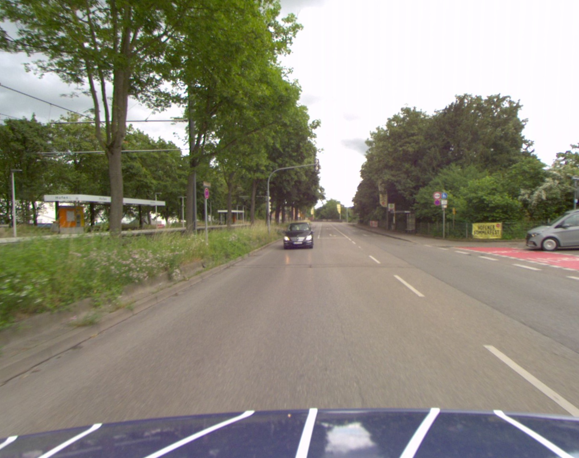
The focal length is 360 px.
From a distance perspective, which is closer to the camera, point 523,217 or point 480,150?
point 523,217

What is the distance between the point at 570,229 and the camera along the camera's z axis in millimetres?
15499

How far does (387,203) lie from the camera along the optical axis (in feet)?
163

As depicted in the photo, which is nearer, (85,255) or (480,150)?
(85,255)

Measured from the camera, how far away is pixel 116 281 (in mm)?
7468

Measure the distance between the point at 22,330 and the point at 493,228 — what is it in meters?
23.8

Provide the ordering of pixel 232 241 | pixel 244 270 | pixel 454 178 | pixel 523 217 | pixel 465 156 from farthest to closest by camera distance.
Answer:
pixel 465 156
pixel 454 178
pixel 523 217
pixel 232 241
pixel 244 270

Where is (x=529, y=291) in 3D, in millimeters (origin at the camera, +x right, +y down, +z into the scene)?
(6036, 1561, 8579)

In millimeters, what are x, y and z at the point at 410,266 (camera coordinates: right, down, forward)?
(4681, 1443, 13436)

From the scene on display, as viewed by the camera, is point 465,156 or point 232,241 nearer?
point 232,241

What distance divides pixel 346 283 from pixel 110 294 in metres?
5.91

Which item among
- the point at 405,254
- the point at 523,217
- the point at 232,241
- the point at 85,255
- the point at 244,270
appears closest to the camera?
the point at 85,255

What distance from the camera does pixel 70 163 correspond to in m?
35.0

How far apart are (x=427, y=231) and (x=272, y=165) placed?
1511 centimetres

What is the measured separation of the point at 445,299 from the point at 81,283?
718 cm

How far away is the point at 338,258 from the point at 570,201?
14.9 metres

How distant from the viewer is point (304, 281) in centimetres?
1058

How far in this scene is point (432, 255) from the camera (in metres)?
17.6

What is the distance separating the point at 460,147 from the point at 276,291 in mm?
30717

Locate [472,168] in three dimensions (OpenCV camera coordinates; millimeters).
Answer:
(15942, -5214, 29924)

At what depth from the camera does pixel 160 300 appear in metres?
7.84

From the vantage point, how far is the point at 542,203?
66.6 feet

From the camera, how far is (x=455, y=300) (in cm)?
747
